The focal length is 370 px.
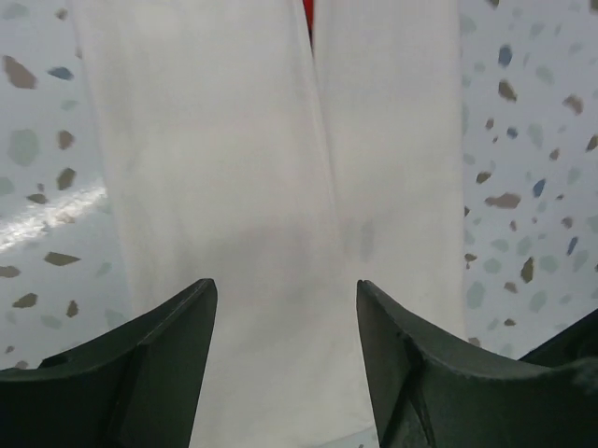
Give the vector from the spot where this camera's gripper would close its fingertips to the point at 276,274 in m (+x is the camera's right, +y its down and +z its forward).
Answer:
(-0.011, 0.007, 0.094)

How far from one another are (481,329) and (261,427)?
0.180 m

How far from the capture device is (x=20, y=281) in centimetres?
21.0

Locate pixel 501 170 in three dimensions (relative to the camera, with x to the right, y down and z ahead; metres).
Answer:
(0.149, -0.043, 0.274)

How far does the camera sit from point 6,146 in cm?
20.3

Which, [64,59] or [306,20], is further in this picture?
[306,20]

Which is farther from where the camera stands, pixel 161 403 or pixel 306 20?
pixel 306 20

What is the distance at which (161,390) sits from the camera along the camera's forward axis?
0.089 meters

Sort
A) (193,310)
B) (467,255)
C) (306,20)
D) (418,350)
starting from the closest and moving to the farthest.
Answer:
(418,350)
(193,310)
(306,20)
(467,255)

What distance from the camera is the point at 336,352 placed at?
25.5cm

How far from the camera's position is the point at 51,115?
207 millimetres

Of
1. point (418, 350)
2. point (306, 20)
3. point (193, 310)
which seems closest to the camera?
point (418, 350)

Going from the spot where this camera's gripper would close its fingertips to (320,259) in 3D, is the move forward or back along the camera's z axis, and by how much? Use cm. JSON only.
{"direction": "forward", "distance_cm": 9.9}

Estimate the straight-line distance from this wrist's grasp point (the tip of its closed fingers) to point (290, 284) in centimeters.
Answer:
9.7

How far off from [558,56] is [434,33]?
107mm

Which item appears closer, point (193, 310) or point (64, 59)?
point (193, 310)

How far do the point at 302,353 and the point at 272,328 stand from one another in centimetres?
2.8

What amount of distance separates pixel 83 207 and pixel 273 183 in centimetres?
11.4

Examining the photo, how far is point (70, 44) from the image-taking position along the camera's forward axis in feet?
0.677

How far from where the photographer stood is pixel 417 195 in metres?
0.260

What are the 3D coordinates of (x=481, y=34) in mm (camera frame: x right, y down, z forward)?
(129, -141, 263)

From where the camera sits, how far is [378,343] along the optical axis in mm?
103

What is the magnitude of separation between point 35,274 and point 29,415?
0.661 feet

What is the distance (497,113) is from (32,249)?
1.064 feet

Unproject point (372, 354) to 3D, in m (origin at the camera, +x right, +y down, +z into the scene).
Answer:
(0.021, 0.039, 0.112)

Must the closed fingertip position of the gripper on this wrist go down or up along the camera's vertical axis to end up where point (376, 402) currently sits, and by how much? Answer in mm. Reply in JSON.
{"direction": "down", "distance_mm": 29}

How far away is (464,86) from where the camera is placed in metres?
0.263
